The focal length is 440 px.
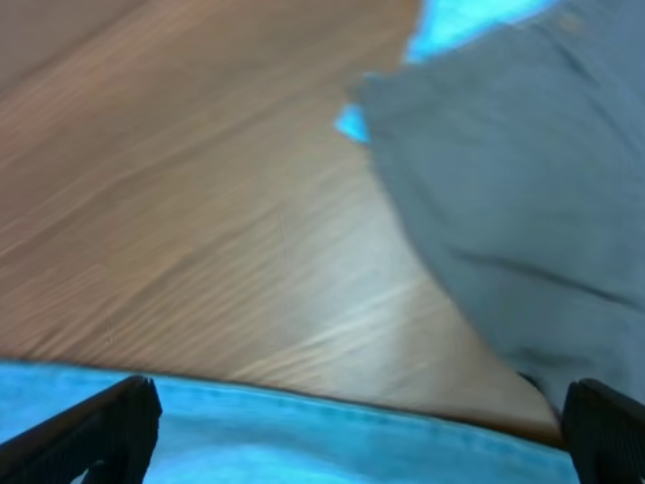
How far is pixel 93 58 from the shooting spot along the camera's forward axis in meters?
0.467

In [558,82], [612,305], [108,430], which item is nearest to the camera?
[108,430]

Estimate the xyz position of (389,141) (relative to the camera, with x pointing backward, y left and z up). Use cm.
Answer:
(-35.4, -5.5, 8.2)

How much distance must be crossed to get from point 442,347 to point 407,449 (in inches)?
3.54

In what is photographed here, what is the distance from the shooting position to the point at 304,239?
401mm

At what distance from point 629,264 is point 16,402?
22.41 inches

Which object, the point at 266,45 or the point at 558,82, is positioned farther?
the point at 266,45

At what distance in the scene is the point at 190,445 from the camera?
40.9cm

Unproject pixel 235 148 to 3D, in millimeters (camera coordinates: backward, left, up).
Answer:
(-424, 81, 89)

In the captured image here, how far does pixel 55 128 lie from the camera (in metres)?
0.471

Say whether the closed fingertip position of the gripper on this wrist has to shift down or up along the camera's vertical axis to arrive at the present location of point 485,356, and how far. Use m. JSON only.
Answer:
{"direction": "down", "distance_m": 0.062}

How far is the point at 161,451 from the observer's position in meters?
0.415

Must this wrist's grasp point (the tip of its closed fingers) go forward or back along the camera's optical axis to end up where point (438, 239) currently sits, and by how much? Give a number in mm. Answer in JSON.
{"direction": "forward", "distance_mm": 241}

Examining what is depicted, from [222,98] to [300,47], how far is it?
90 millimetres

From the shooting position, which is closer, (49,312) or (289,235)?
(289,235)

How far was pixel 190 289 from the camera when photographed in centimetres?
42.3

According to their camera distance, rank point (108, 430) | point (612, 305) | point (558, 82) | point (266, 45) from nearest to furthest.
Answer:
point (108, 430) → point (612, 305) → point (558, 82) → point (266, 45)

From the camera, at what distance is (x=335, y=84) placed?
406mm

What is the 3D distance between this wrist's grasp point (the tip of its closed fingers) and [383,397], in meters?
0.300

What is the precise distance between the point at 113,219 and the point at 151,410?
1.290 ft

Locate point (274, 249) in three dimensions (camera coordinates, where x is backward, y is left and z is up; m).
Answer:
(-0.407, 0.043, -0.007)

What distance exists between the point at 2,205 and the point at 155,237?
179 millimetres

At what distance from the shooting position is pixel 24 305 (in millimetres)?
462

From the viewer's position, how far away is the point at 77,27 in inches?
18.50

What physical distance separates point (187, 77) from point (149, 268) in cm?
19.1

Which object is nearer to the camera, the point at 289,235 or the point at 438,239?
the point at 438,239

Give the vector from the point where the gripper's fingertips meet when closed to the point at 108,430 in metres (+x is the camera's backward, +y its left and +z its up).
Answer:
(0.015, 0.046, 0.001)
